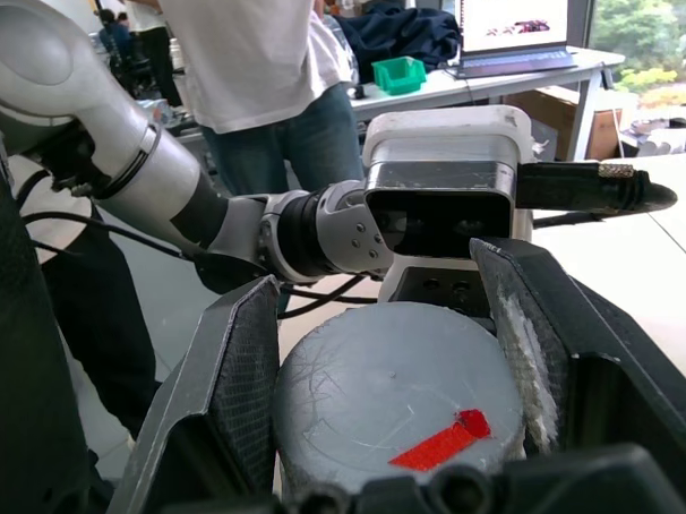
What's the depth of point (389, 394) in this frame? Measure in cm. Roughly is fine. 8 cm.
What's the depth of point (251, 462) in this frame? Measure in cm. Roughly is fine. 7 cm.
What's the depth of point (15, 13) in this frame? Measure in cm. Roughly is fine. 21 cm.
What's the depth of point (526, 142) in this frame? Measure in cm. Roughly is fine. 13 cm.
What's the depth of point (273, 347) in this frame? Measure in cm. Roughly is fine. 10 cm.
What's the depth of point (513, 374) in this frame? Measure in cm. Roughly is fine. 8 cm.
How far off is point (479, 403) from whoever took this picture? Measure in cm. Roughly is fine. 7 cm.
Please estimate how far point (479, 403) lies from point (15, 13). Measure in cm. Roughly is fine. 27 cm.
